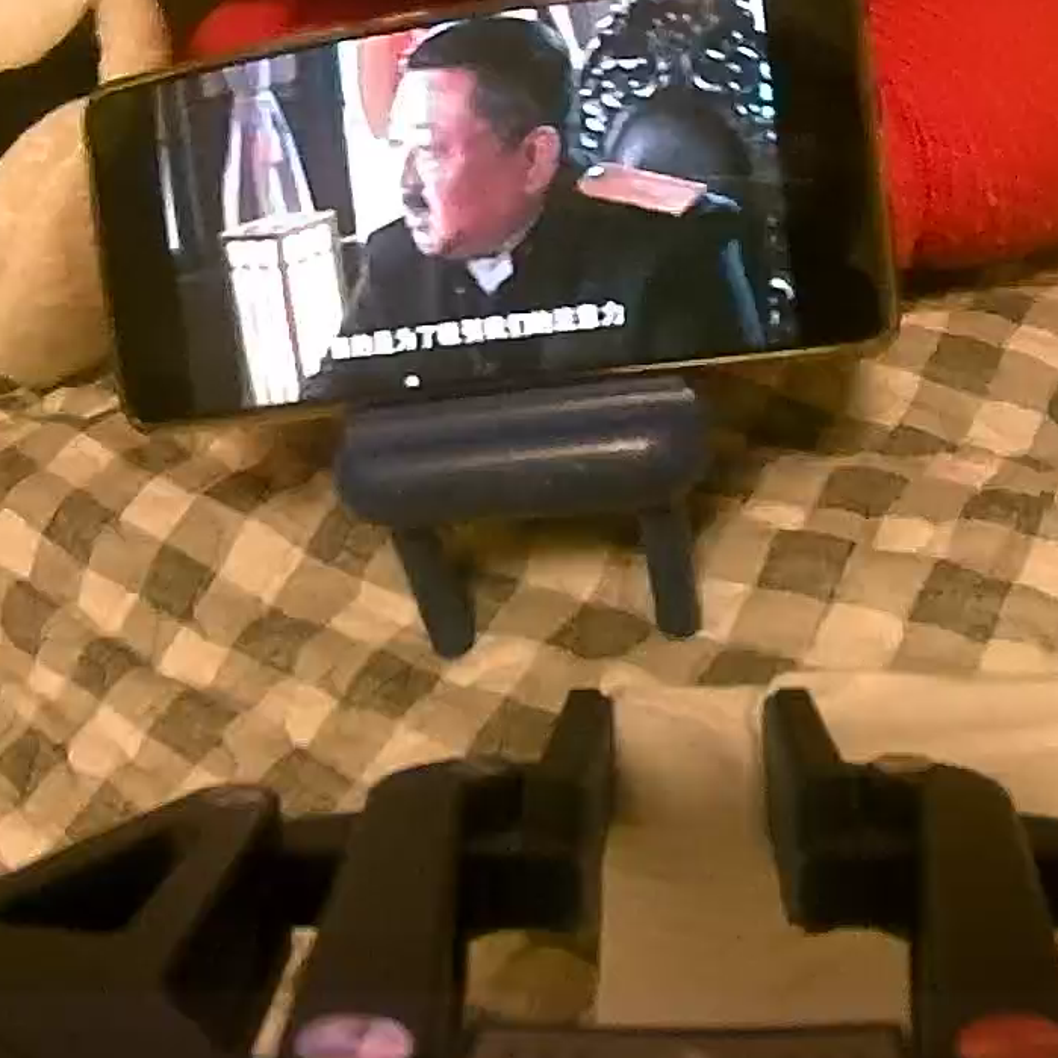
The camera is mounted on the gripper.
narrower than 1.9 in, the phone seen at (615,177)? no
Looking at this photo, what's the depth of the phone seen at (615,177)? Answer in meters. about 0.210 m
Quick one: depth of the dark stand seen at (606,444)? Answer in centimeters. about 20.9 cm
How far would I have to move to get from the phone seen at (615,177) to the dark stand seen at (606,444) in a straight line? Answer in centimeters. about 5.0 cm
